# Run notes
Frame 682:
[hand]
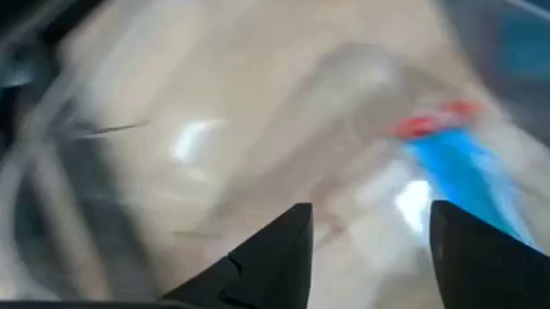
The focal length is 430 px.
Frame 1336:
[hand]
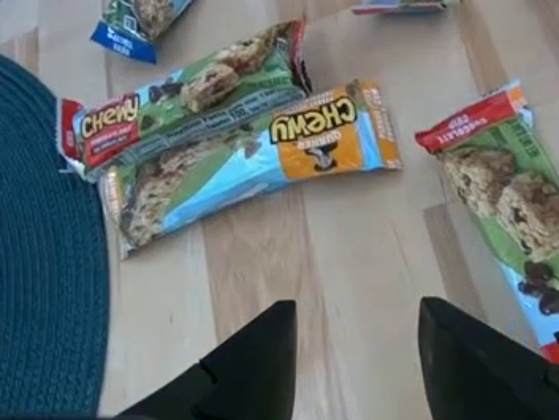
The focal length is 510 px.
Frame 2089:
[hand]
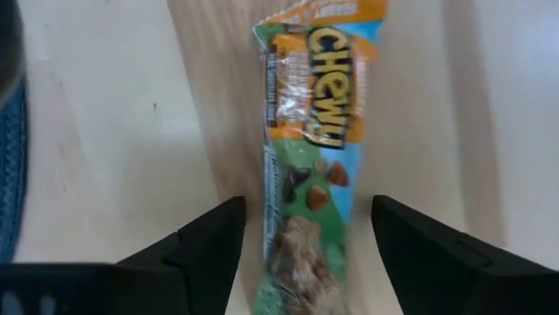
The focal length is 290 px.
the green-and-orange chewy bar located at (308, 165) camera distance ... 8.8 cm
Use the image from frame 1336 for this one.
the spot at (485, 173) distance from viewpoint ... 16.8 cm
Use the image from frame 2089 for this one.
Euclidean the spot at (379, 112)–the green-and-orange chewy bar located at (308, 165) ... 3.6 cm
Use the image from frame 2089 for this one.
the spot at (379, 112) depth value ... 10.4 cm
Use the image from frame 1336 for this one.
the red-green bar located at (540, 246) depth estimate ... 15.3 cm
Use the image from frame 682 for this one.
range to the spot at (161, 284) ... 25.0 cm
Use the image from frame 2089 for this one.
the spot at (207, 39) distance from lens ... 9.9 cm
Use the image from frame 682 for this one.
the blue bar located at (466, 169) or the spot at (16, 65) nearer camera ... the blue bar located at (466, 169)
